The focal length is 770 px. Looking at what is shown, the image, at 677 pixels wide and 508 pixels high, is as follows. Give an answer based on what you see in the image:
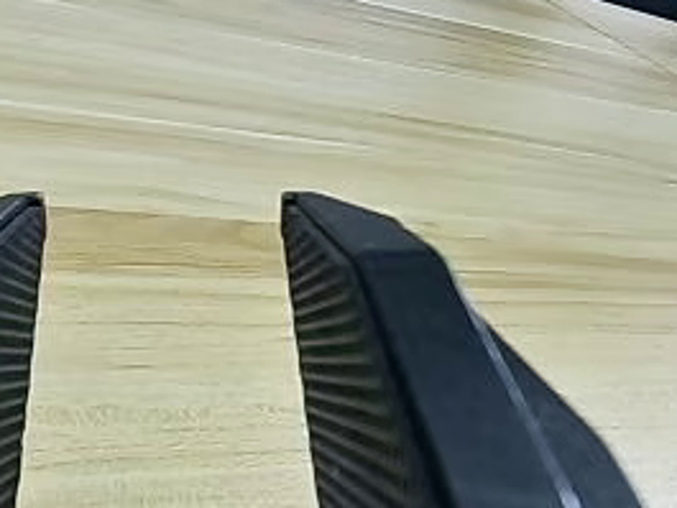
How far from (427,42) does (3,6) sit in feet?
1.163

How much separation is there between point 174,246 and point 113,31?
0.599 feet

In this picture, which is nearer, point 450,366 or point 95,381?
point 450,366

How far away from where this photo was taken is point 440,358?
6.8cm

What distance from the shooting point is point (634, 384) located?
0.314 meters

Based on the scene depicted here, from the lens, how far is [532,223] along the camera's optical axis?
399 millimetres

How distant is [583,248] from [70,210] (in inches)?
9.82

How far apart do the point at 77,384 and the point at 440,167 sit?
0.861ft

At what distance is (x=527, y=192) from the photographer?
16.89 inches

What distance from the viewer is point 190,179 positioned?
0.296 meters

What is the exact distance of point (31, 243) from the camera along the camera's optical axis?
0.099 m

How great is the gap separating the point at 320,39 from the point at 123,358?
0.362 metres

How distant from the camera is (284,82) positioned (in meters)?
0.425

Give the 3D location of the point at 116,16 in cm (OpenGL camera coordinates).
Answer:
(-12.1, 13.1, -40.6)

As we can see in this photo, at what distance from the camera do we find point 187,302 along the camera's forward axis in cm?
23.7

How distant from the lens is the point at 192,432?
0.197 m

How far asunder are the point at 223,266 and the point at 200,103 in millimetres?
125

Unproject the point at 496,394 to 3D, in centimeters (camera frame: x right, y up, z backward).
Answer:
(1.2, -1.1, -6.7)

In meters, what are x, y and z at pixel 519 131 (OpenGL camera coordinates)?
(0.111, 0.078, -0.515)
